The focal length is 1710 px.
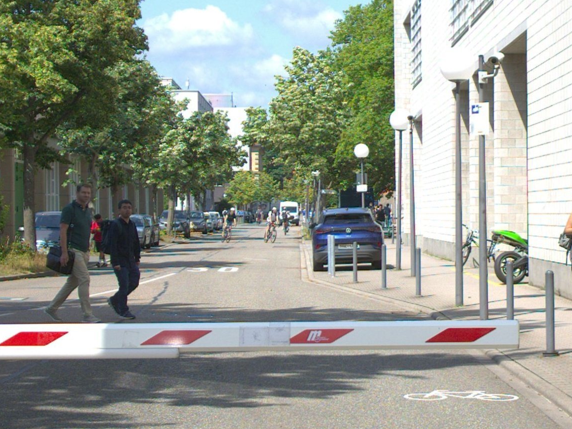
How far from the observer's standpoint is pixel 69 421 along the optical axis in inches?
464

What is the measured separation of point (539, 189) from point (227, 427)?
25782 mm

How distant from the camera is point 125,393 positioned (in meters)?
13.6

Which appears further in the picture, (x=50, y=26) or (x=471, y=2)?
(x=471, y=2)

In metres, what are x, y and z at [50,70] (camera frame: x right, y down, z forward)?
(-5.73, -3.47, 41.74)

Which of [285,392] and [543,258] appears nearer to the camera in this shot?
[285,392]

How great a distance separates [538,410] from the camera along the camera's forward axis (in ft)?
42.0

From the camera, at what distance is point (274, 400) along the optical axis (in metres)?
13.2

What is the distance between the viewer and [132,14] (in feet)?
144

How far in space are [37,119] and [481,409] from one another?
31345mm

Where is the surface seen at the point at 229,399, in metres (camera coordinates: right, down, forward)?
(-0.44, 1.43, 13.27)

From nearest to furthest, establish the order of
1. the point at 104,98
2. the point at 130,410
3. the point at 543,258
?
the point at 130,410 → the point at 543,258 → the point at 104,98

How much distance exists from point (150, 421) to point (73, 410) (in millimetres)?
925

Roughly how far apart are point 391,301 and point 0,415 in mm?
16902

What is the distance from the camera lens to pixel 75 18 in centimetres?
4517

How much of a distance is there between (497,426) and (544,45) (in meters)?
20.5

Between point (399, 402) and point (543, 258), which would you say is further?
point (543, 258)

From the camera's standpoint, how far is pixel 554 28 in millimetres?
30285

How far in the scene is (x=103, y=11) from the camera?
145 feet

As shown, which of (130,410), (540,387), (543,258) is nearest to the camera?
(130,410)

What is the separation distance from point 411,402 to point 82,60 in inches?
1271

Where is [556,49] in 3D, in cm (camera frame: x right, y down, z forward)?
(474, -288, 2989)

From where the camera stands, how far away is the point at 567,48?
28831mm
